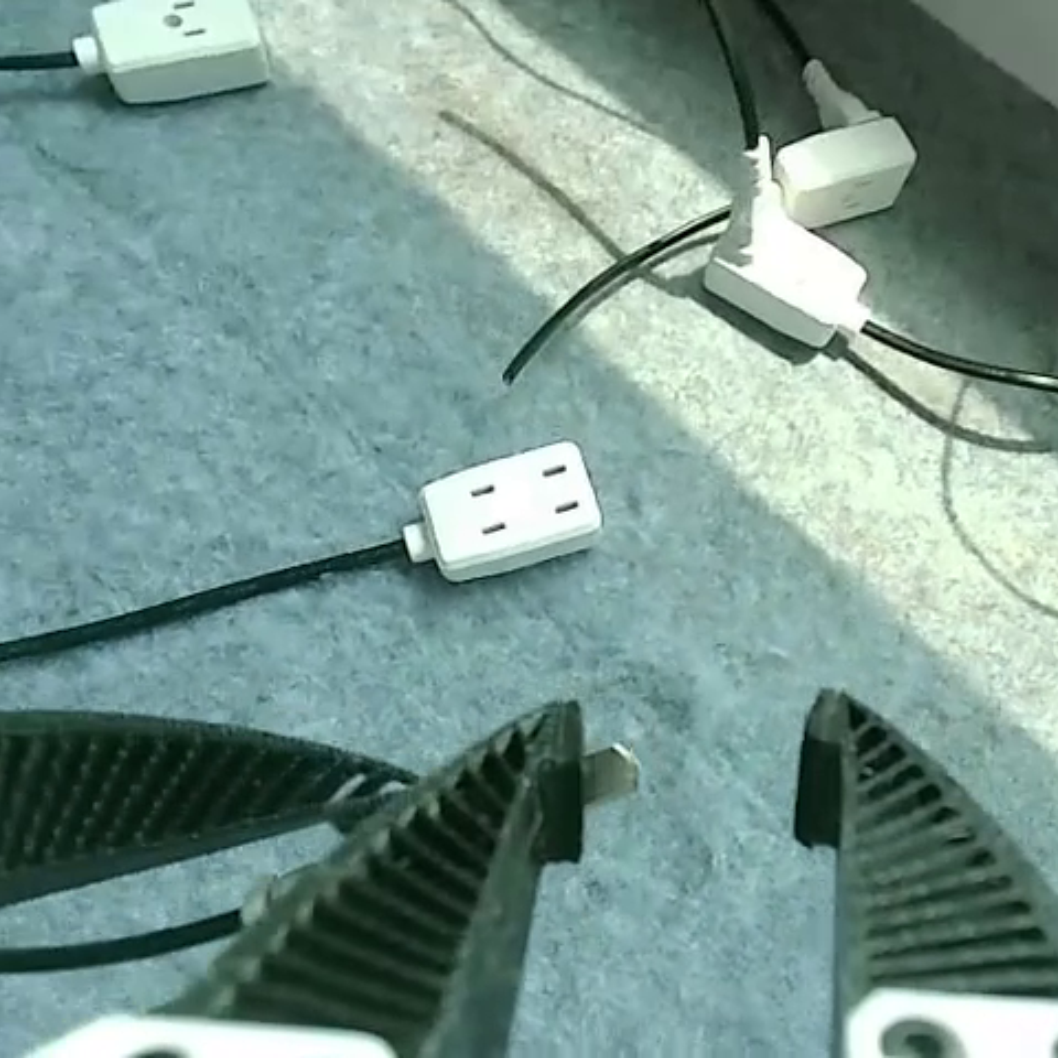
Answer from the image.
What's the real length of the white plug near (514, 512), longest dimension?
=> Roughly 56 mm.
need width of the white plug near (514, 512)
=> Looks like 32 mm.
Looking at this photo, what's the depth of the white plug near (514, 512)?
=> It's 289 mm away.
